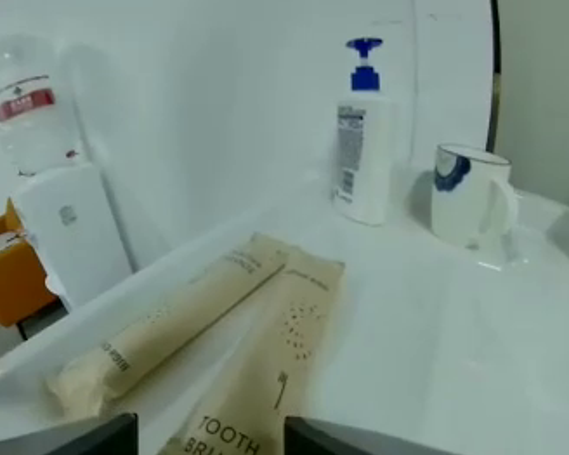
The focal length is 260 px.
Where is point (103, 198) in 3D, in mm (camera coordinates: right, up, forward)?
(-610, 128, 779)

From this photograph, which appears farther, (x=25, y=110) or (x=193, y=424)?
(x=25, y=110)

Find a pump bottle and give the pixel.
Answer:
(359, 131)

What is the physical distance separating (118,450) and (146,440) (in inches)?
1.90

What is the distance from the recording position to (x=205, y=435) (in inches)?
3.33

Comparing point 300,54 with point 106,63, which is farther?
point 106,63

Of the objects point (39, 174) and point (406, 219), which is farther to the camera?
point (39, 174)

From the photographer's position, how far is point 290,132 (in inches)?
17.52

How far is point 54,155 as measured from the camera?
656mm

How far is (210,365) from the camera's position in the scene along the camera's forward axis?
0.426 feet

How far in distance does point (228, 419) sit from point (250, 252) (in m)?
0.147

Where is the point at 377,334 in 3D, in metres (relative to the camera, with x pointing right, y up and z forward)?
(0.065, -0.068, 0.168)

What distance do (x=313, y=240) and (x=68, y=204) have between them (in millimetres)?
821

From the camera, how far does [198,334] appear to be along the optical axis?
0.149 metres

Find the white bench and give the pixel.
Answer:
(467, 358)

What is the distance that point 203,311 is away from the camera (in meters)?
0.162

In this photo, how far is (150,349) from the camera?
12.5 centimetres

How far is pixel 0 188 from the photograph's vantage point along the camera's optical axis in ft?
5.946

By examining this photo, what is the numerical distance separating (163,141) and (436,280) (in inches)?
24.14

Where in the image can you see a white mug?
(467, 193)
